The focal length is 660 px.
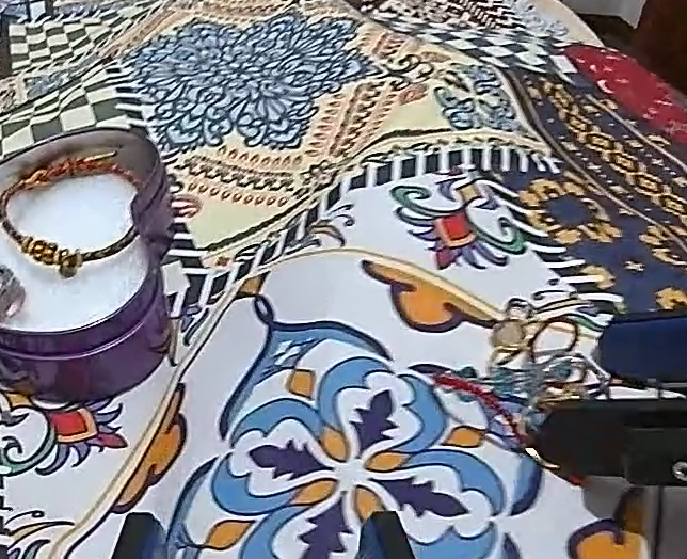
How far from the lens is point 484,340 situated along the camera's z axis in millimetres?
181

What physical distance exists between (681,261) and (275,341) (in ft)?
0.490

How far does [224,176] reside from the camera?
0.878 feet

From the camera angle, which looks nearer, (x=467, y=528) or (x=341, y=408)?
(x=467, y=528)

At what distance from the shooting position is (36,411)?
0.622 ft

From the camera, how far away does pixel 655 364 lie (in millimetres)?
165

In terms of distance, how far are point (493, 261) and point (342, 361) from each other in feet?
0.222

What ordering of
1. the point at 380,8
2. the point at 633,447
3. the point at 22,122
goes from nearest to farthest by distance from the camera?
the point at 633,447 → the point at 22,122 → the point at 380,8

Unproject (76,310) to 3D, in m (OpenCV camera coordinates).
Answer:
(-0.079, 0.008, 0.183)

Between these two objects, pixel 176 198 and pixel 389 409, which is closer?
pixel 389 409

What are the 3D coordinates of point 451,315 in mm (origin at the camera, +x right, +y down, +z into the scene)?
(31, 10, 187)

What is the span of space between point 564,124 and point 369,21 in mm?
113

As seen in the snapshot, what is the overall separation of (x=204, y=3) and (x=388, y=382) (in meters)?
0.307

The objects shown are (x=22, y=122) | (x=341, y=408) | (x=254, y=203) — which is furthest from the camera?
(x=22, y=122)

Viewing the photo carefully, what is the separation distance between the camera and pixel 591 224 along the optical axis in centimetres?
23.1

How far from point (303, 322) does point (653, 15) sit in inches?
87.47

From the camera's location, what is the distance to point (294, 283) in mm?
201

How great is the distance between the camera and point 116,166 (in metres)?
0.239

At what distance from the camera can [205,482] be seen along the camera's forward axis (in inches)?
5.95

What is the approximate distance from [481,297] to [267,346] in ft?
0.215

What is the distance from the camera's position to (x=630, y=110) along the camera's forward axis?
345 mm

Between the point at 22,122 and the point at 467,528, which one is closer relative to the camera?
the point at 467,528

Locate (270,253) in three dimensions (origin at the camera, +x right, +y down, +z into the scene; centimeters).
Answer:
(-2.5, -0.9, 22.9)
